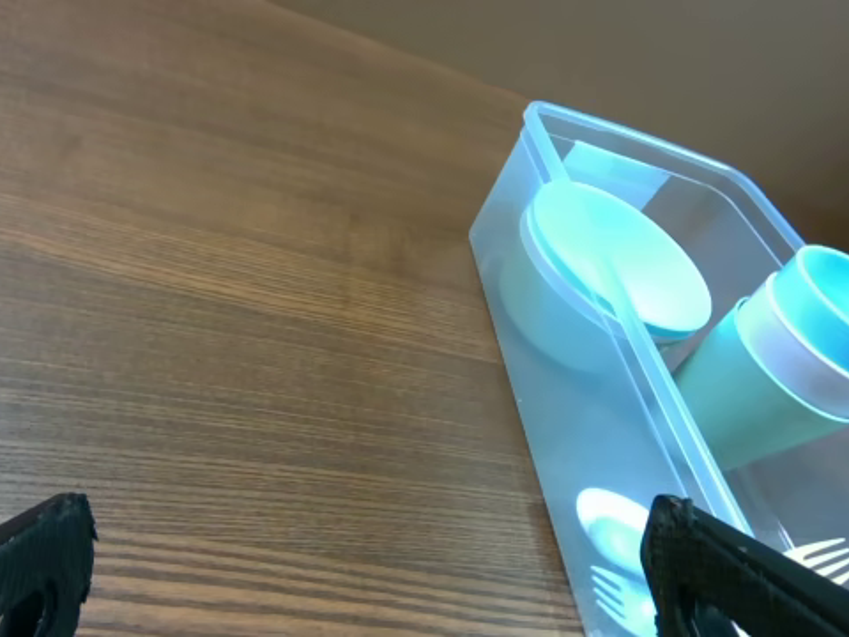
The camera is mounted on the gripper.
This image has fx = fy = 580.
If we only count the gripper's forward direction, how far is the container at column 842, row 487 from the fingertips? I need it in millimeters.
159mm.
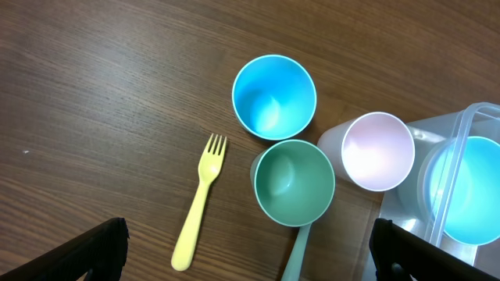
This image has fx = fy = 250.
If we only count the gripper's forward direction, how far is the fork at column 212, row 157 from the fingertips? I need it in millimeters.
187mm.
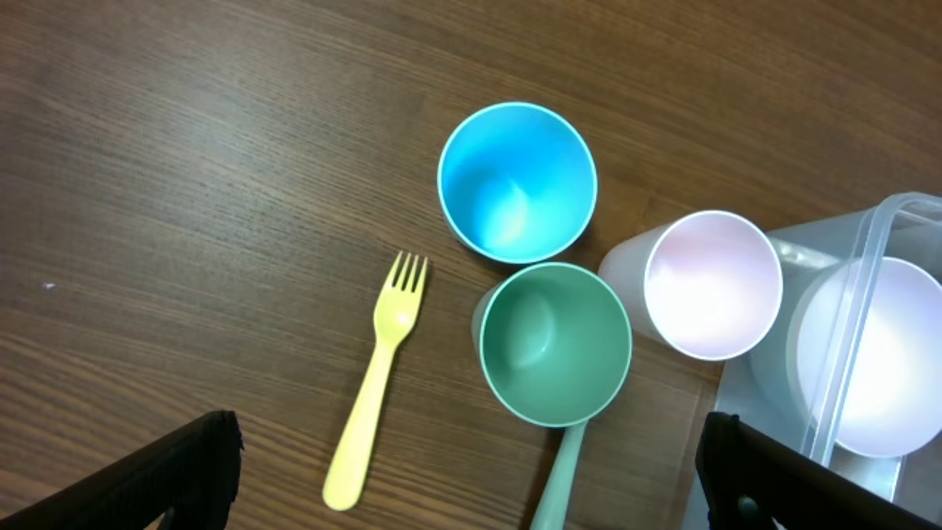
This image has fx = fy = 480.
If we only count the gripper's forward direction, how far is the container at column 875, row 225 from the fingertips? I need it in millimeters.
153mm.
